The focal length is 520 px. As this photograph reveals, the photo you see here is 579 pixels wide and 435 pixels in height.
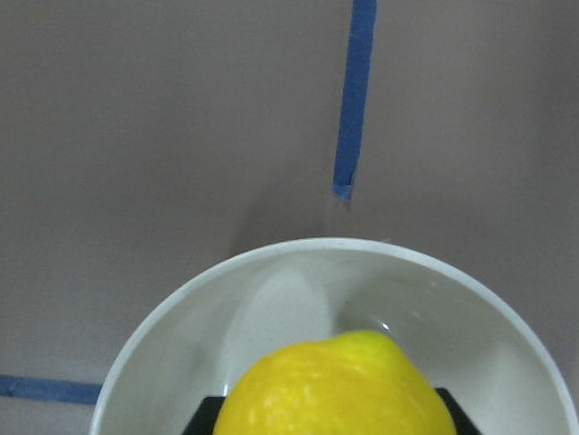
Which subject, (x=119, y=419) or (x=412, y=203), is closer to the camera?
(x=119, y=419)

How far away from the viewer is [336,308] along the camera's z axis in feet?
0.695

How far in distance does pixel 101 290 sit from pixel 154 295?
0.023 metres

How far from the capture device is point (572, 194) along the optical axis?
0.218m

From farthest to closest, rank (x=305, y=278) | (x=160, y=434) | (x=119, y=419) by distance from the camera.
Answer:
1. (x=305, y=278)
2. (x=160, y=434)
3. (x=119, y=419)

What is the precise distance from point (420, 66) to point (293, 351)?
0.134 m

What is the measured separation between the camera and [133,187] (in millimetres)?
222

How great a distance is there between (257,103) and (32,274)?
0.124m

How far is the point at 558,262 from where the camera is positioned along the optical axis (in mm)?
220

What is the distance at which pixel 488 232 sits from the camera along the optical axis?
0.220 m

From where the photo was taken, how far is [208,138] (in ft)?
0.722

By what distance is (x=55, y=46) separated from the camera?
0.718 ft

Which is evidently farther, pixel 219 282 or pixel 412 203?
pixel 412 203

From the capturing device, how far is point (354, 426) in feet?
0.392

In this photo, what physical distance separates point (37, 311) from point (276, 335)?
108 millimetres

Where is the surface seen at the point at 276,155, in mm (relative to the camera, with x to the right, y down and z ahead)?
(-5, -26, 220)

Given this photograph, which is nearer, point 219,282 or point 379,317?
point 219,282

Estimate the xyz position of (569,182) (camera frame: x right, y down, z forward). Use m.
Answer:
(0.117, -0.015, 0.217)

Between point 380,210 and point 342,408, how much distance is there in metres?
0.113

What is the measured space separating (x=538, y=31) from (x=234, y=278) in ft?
0.519

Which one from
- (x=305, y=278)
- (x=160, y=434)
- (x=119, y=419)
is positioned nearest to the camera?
(x=119, y=419)

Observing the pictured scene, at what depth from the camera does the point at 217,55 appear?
21.7 cm

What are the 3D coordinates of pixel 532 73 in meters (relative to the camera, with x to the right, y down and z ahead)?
(0.100, -0.059, 0.215)
